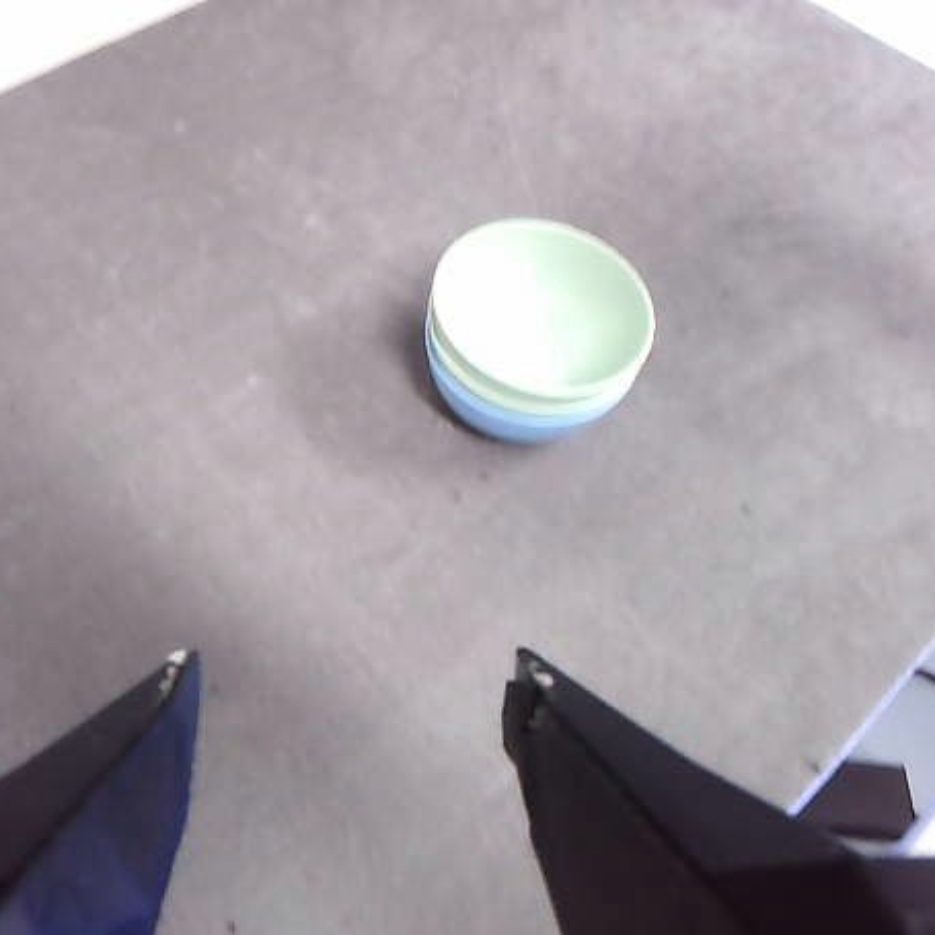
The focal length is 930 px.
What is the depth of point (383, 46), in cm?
84.0
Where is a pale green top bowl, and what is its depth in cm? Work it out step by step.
Position in the image: (537, 303)
Endpoints: (438, 264), (645, 354)
Size in the image = √((645 − 438)² + (354 − 264)²) = 226 px
Physical size ≈ 14.7 cm
Distance = focal length × physical size ÷ size in the image = 930 × 14.7 ÷ 226 = 60.5 cm
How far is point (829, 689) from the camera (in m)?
0.536
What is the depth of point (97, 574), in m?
0.556
